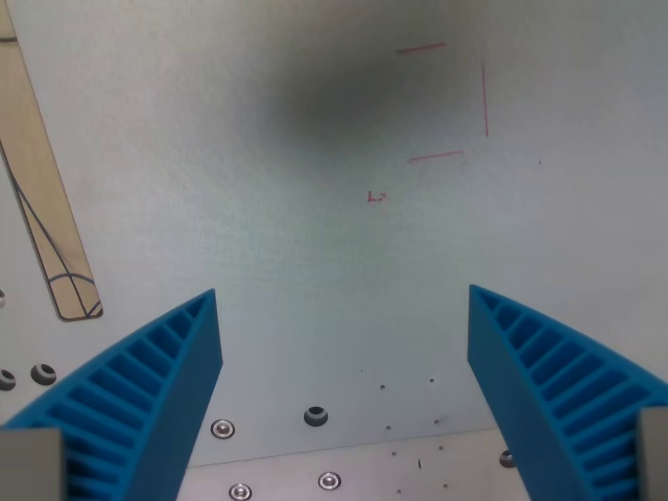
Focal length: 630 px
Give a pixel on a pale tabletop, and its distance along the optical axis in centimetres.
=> (x=313, y=261), 35.5 centimetres
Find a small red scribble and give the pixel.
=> (x=377, y=195)
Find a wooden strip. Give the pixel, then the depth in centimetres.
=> (x=48, y=198), 33.7 centimetres
